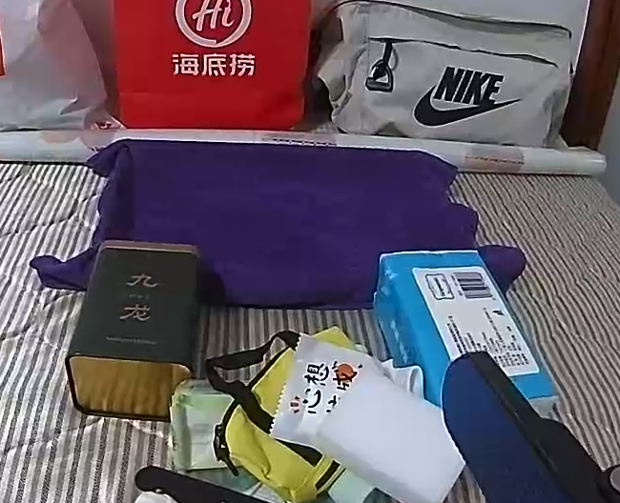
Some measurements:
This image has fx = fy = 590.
**Estimate the distance from the camera to the paper roll at (x=515, y=156). Give it in mm. A rough figure will do.**
approx. 701 millimetres

**Need the camera-distance difference: the purple towel at (x=286, y=223) minus the blue tissue pack at (x=458, y=318). Give it in mm. A rough figure will do.**
approx. 158 millimetres

**Which object lies further away from the lens, the spot at (x=24, y=120) or the dark tin at (x=134, y=318)?**
the spot at (x=24, y=120)

**The grey Nike bag at (x=448, y=90) is how far from the camera in mm? A rough figure will do.**
approx. 679 millimetres

**Distance of the red paper bag at (x=210, y=13) from the lens in mm? A rough figure will do.**
approx. 610 millimetres

**How far does the green pack at (x=196, y=413) lie from the point of view of this shot in mm? A rough figure will do.**
approx. 335 millimetres

**depth of the yellow pouch at (x=272, y=432)
Give it in mm. A rough figure will do.**
approx. 329 millimetres

**For this image, determine the depth of the white soft pack at (x=386, y=432). Give it in mm. A rough figure will do.**
approx. 304 millimetres

